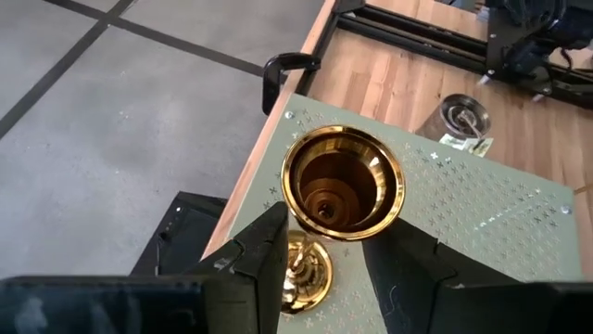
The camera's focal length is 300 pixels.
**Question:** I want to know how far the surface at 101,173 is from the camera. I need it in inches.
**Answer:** 50.2in.

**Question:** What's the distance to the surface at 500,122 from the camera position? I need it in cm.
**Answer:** 54.7cm.

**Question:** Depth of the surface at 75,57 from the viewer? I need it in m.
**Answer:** 1.518m.

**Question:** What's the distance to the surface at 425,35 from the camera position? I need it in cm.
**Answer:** 60.5cm.

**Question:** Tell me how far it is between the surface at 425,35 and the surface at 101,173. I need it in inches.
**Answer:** 52.0in.

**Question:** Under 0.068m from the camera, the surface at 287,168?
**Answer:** No.

